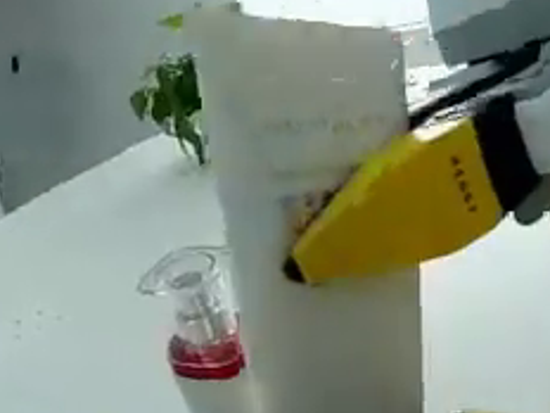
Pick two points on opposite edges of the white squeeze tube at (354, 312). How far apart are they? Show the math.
True span ≈ 4.3 cm
Edges: (242, 334), (419, 301)
Span in pixels = sqrt((419 - 242)^2 + (334 - 301)^2) = 180 px
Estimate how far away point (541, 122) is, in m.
0.114
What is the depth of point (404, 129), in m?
0.114
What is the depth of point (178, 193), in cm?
91.9
